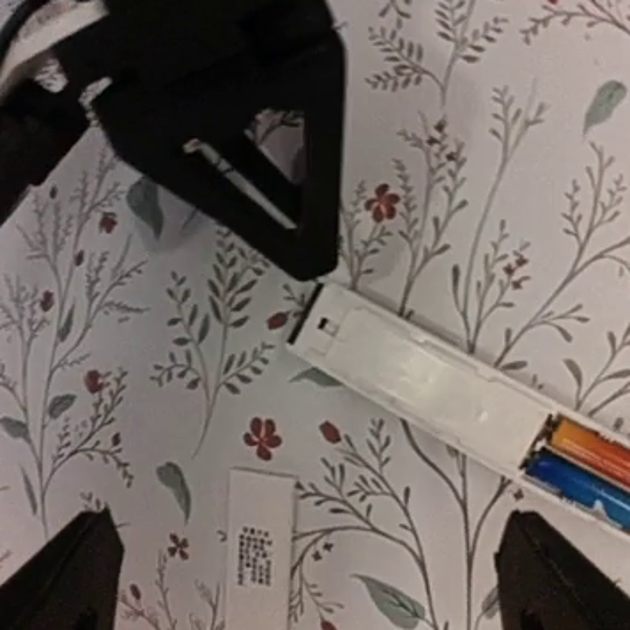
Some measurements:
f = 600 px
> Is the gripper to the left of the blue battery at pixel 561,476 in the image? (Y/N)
Y.
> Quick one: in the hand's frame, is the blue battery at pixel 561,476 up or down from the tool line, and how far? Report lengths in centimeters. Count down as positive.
5.2
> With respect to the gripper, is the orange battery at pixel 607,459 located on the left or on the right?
right
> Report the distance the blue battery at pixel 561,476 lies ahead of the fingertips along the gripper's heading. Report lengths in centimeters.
6.0
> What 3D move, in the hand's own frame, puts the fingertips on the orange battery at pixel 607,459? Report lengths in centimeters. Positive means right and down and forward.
(9.3, 4.4, 5.8)
